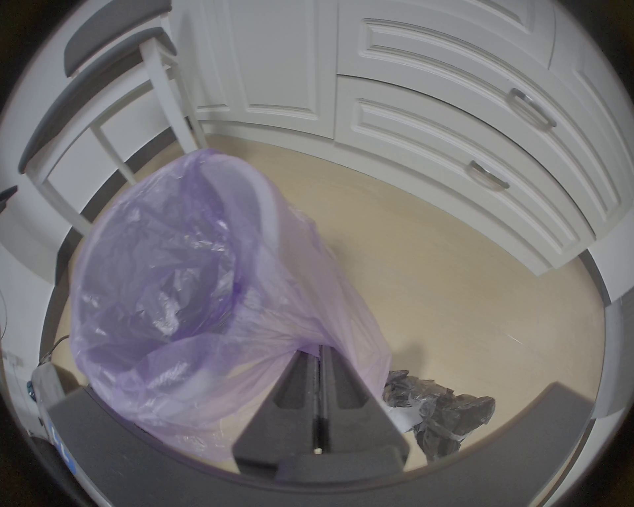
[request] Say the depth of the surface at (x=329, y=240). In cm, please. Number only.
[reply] 37.7
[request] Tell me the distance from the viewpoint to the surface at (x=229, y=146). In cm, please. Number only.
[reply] 60.0
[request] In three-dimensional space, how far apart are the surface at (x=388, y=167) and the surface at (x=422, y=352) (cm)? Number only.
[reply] 44.9
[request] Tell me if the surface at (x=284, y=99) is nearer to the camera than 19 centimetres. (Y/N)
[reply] N
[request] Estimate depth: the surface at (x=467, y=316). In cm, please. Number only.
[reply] 28.4
